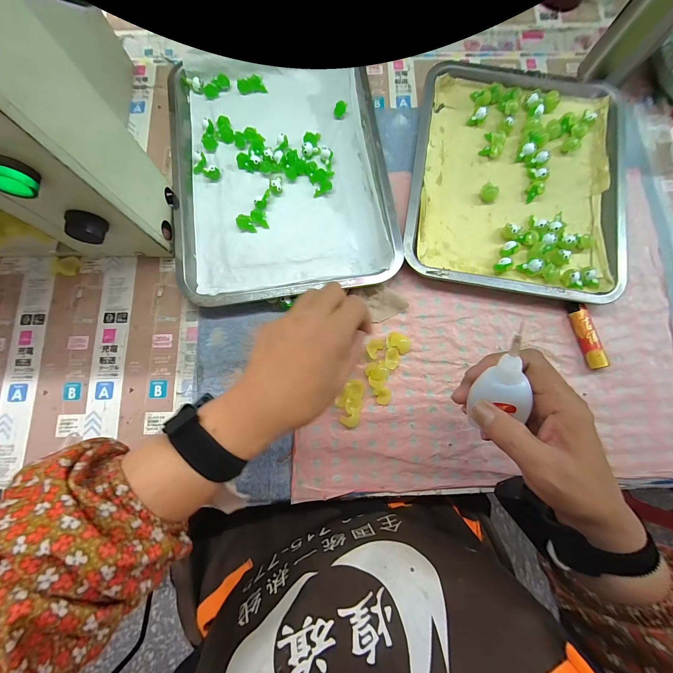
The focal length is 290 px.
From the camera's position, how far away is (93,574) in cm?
14.9

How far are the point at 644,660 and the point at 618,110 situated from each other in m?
0.57

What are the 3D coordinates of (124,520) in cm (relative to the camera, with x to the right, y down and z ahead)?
(-12.5, 10.8, 16.8)

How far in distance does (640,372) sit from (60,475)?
54.0 cm

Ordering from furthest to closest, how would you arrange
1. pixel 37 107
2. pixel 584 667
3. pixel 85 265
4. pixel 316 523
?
pixel 85 265 → pixel 316 523 → pixel 37 107 → pixel 584 667

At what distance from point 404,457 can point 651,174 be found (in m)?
0.49

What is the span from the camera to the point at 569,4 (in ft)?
1.38

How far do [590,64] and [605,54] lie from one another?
16mm

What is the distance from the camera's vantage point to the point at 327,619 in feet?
0.67

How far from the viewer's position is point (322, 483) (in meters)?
0.31

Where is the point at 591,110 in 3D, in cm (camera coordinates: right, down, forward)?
(34.1, -30.3, 38.2)

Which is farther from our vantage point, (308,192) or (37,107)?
(308,192)

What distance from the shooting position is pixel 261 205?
354mm

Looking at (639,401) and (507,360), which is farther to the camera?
(639,401)

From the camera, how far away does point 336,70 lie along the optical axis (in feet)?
1.30

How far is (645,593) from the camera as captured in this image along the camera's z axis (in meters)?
0.21

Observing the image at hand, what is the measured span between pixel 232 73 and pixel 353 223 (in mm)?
276

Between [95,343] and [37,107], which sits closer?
[37,107]

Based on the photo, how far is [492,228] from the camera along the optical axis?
36.5cm

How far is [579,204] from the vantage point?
14.51 inches

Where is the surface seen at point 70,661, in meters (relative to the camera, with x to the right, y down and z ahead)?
(-0.149, 0.182, 0.160)

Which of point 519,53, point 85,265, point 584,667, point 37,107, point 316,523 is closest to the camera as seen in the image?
point 584,667

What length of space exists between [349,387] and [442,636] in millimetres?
201
